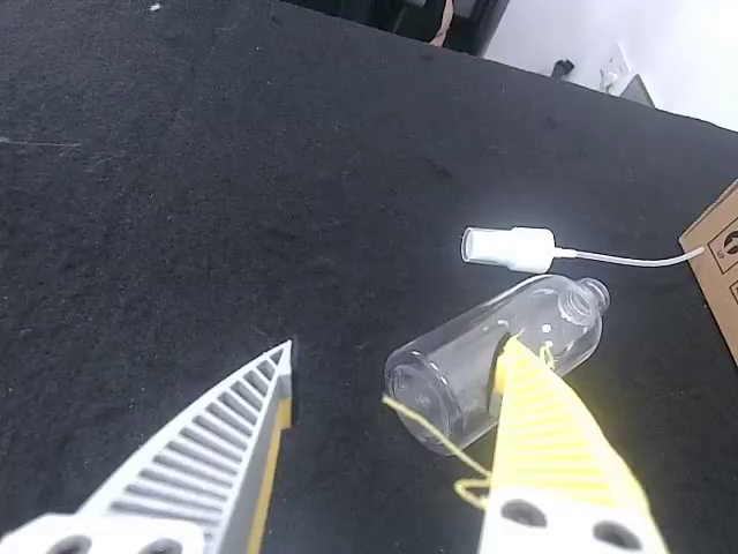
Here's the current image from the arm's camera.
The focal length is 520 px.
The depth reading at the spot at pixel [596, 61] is 148 centimeters.
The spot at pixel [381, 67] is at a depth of 36 centimeters.
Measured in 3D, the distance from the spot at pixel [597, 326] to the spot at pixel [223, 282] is 16 centimeters.
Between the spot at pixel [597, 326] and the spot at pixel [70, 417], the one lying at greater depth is the spot at pixel [597, 326].
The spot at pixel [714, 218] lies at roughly 30 centimeters from the camera.
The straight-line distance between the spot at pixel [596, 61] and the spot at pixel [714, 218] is 140 centimeters.
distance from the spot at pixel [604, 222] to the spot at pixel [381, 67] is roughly 17 centimeters
